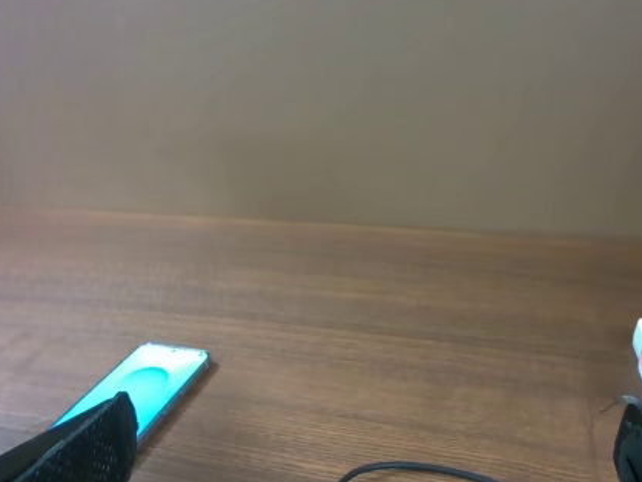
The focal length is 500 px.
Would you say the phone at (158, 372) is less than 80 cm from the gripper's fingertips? Yes.
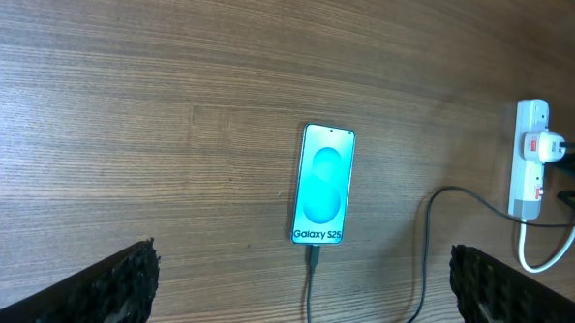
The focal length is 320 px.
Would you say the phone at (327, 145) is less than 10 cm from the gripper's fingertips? No.
